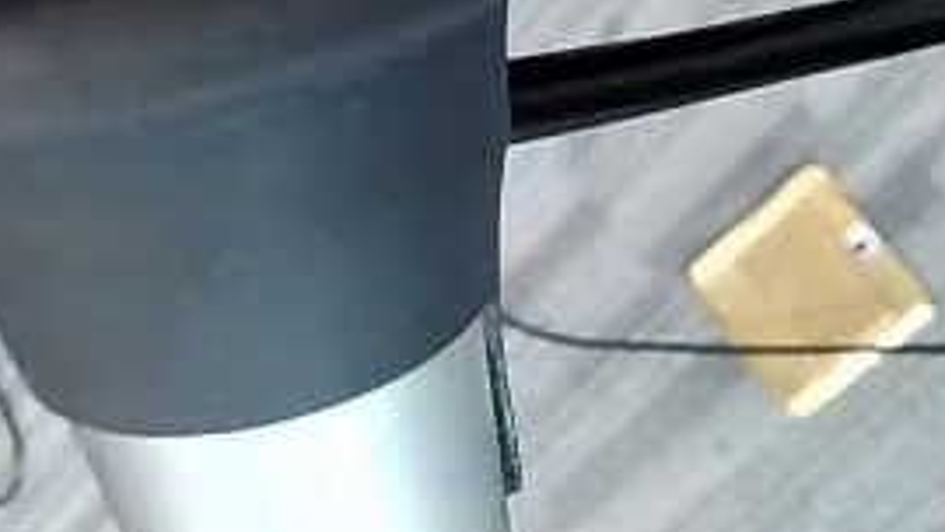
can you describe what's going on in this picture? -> a big rounded object, dark on top and shiny silver below, fills the left side of the view. behind it is a grey wood-look floor with a blurry gold-coloured square piece on it. a black bar runs across the top right and a thin dark cable crosses the floor below it.
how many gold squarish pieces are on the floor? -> there's just one.
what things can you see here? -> a large dark and silver rounded object, a black bar, a thin dark cable and a gold squarish piece on a grey floor.
Hey, how wide's the square brass floor plate at pixel (810, 292)? Roughly is fine. Use a full sentence. -> Edge to edge, the square brass floor plate at pixel (810, 292) spans 11 centimeters.
